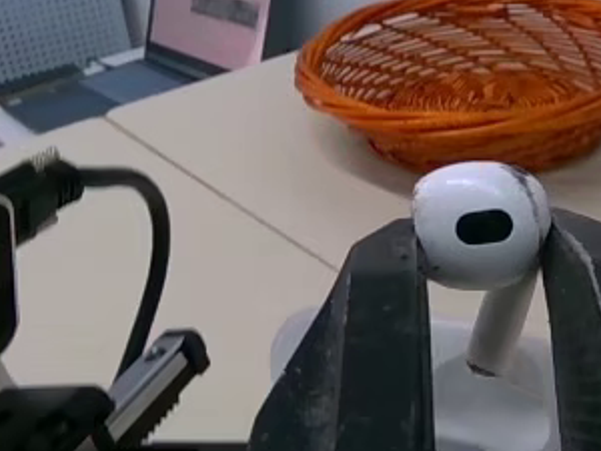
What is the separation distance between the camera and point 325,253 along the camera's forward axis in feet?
1.589

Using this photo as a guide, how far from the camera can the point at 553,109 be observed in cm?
48.0

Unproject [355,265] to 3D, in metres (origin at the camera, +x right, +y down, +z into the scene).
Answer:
(0.006, 0.004, 0.082)

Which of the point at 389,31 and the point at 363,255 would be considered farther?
the point at 389,31

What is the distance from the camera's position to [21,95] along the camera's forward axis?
117.6 centimetres

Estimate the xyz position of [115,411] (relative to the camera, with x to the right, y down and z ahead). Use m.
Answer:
(-0.042, 0.043, 0.194)

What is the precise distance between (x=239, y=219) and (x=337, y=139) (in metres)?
0.134

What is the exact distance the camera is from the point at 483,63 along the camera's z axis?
0.667 meters

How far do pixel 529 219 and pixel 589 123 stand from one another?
447 mm

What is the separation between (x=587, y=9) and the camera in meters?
0.616

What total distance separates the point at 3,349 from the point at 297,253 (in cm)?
32.0

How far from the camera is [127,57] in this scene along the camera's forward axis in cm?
123.7

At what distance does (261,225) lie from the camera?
521 mm

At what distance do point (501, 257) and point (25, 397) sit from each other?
12.4 cm

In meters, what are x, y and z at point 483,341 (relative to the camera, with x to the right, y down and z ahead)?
(0.025, 0.016, 0.107)

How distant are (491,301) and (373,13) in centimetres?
61.4

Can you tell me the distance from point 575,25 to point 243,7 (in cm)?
48.1

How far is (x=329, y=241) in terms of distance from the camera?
495 millimetres

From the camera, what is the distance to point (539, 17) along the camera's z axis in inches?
25.59
